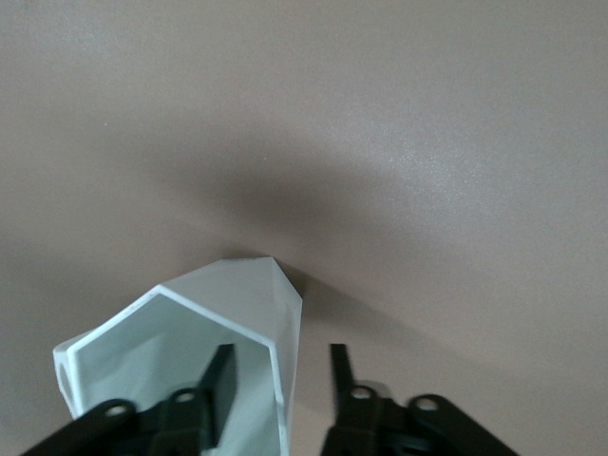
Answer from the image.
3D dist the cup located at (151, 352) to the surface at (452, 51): 8.2 inches
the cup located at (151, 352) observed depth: 6.5 inches
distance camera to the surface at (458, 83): 7.5 inches
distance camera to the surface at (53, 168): 8.9 inches
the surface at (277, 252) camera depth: 8.5 inches
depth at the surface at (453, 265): 8.1 inches
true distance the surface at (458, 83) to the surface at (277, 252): 5.3 inches
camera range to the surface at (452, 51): 7.4 inches
